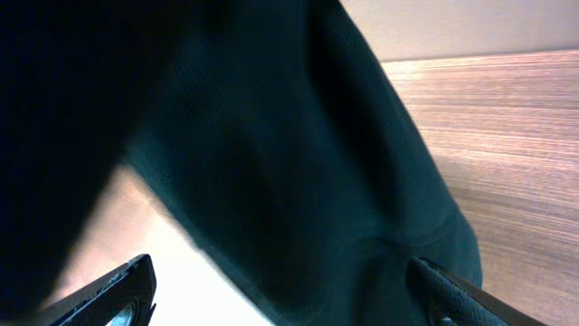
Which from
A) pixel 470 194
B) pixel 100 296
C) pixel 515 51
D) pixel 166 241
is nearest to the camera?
pixel 100 296

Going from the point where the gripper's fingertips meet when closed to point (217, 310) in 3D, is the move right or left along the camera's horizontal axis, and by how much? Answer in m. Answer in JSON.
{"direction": "left", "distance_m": 0.090}

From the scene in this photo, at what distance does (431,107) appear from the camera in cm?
40.7

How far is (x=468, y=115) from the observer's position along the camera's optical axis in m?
0.373

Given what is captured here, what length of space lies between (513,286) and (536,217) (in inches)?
2.82

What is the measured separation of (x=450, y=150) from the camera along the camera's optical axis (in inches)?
14.08

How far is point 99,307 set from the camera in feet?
0.216

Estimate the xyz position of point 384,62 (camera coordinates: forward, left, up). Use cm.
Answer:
(50.4, -16.8, 17.1)

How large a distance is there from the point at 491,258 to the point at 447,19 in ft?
1.007

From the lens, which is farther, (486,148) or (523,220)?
(486,148)

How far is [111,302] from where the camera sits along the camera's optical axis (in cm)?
7.1

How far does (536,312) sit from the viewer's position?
24.1 cm

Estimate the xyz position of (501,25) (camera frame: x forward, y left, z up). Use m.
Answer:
(0.368, -0.273, 0.173)

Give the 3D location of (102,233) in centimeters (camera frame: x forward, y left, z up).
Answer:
(61.4, 38.8, -15.0)

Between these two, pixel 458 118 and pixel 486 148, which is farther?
pixel 458 118

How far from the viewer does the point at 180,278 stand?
442mm

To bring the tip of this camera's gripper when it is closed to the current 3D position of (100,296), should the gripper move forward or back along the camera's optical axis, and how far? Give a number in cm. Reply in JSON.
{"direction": "back", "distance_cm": 2.8}

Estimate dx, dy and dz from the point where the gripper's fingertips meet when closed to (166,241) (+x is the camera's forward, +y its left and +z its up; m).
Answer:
(0.410, 0.206, -0.102)

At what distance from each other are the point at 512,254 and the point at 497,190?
0.222 feet

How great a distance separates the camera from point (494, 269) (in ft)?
0.886

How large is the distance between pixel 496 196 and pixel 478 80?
0.586 feet

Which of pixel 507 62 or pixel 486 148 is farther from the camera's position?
pixel 507 62

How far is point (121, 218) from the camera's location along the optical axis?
0.613m

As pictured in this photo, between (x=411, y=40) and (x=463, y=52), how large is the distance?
0.076 m

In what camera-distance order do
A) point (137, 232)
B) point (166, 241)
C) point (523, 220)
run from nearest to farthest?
1. point (523, 220)
2. point (166, 241)
3. point (137, 232)

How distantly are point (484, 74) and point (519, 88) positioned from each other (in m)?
0.049

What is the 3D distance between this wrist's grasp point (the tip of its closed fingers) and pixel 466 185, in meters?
0.306
